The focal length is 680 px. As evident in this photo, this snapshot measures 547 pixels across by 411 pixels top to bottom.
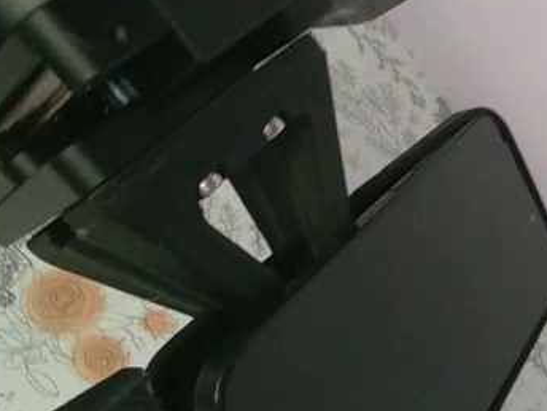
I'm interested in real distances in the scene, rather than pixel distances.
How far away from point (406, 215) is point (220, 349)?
65 millimetres

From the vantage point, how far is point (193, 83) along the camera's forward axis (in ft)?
0.475

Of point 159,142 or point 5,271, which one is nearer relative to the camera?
point 159,142

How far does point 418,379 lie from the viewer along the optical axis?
0.173 meters

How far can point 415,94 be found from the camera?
0.646 m

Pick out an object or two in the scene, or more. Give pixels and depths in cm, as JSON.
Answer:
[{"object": "raised phone", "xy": [390, 336], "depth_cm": 17.0}]

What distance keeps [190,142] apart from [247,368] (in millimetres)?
46

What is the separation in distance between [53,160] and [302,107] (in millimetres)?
55

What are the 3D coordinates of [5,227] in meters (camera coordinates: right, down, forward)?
(-0.058, 0.004, 0.169)

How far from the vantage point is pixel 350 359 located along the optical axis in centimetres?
16.0

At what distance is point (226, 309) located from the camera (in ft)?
0.522

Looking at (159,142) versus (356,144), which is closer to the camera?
(159,142)

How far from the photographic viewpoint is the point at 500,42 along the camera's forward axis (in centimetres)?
58.5

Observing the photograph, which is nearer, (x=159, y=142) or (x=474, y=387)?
(x=159, y=142)

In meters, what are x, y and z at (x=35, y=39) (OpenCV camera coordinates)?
(-0.036, -0.026, 0.114)

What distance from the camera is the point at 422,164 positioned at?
195mm

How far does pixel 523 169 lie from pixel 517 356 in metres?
0.065

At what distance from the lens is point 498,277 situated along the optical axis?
0.205 meters
